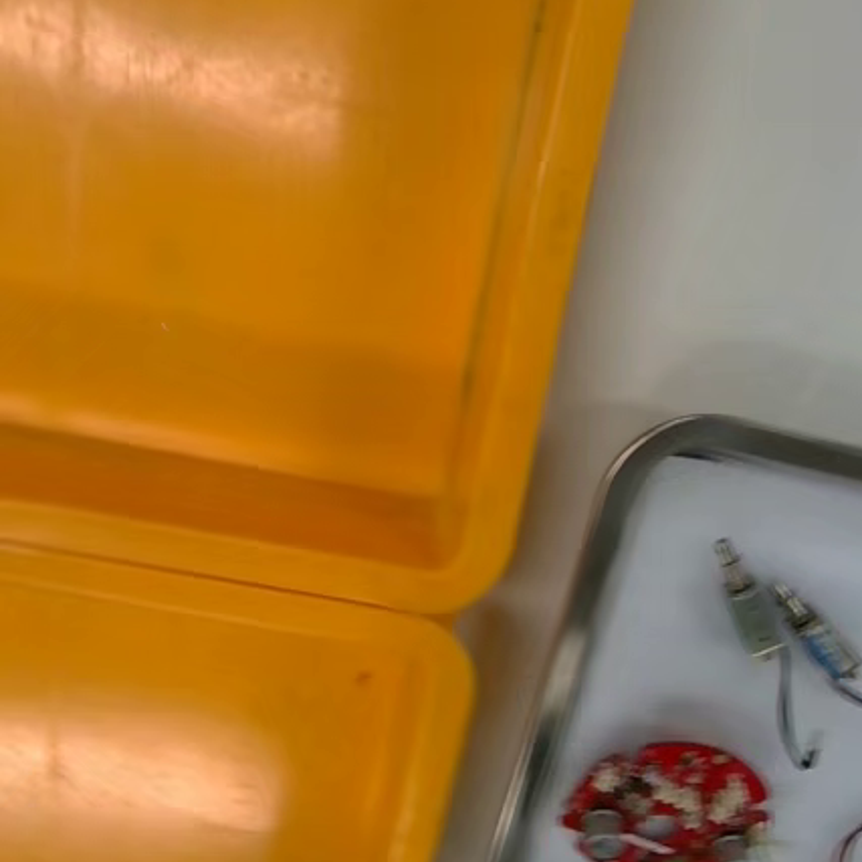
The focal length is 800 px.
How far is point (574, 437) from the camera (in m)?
0.316
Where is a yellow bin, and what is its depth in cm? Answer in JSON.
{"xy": [283, 281], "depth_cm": 29.3}
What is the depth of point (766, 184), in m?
0.288
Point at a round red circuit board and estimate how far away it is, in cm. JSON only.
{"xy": [657, 806], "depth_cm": 35.6}
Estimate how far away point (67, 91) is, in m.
0.271
